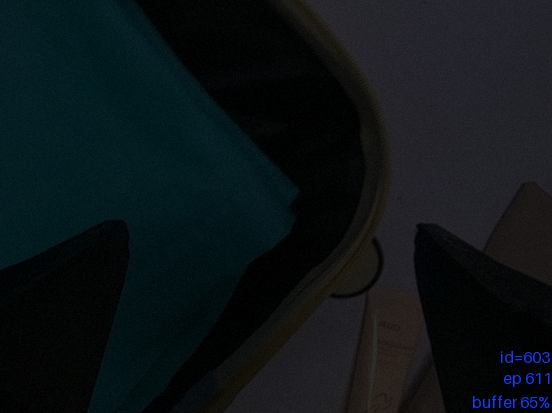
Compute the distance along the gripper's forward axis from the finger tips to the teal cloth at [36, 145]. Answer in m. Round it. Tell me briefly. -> Around 0.11 meters to go.
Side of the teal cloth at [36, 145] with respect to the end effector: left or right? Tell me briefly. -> left
